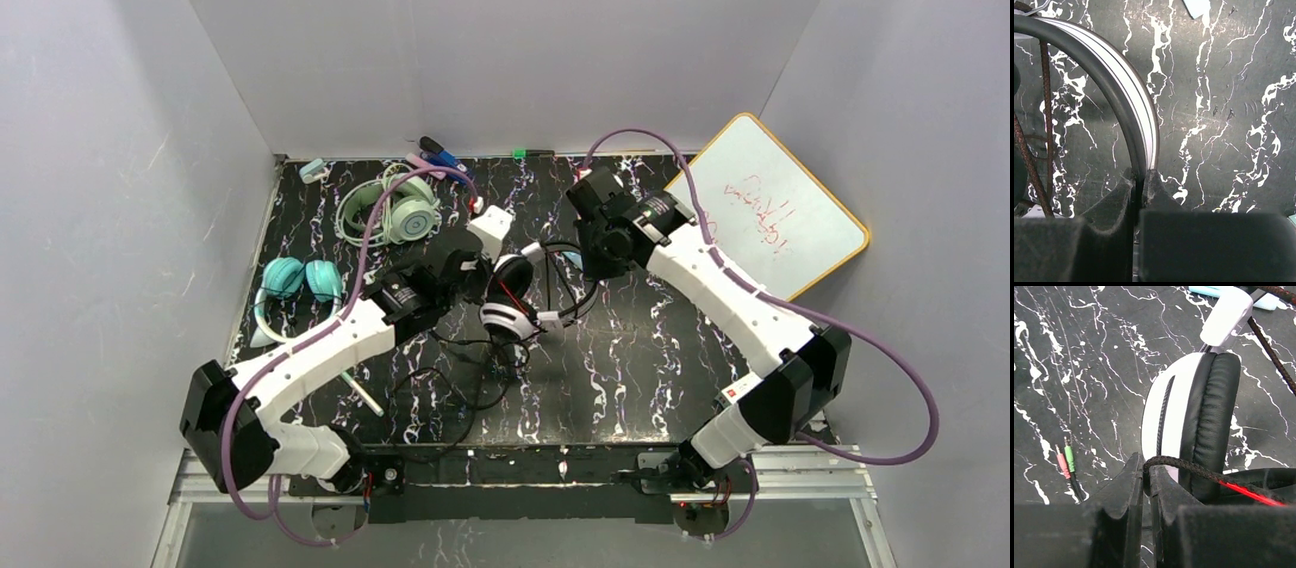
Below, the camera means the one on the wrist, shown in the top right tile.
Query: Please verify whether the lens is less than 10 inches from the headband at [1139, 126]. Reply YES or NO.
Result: YES
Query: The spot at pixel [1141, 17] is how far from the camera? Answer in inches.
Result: 11.6 inches
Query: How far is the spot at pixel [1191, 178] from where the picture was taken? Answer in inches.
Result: 14.6 inches
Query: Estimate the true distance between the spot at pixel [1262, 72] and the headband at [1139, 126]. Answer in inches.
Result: 9.9 inches
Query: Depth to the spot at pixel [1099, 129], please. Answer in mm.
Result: 342 millimeters
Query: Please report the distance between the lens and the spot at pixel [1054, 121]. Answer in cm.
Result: 33.8 centimeters
